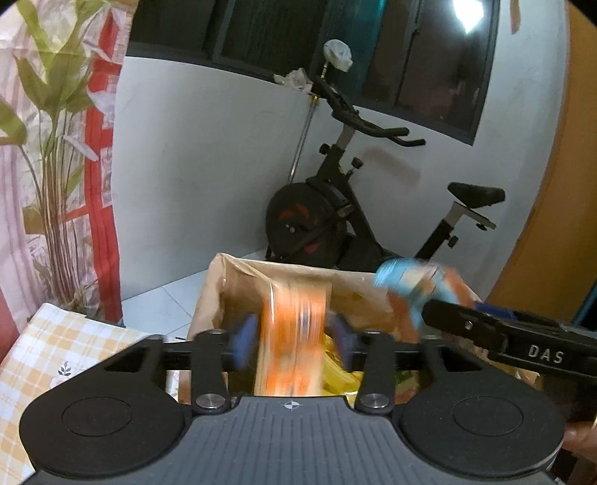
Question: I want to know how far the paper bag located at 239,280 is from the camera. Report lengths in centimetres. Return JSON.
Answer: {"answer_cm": 22.5}

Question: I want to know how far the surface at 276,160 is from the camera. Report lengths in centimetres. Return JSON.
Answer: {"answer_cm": 144.4}

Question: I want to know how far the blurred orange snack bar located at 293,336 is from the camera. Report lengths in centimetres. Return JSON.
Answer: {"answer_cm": 13.9}

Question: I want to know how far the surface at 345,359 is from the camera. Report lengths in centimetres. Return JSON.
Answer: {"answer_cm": 10.3}

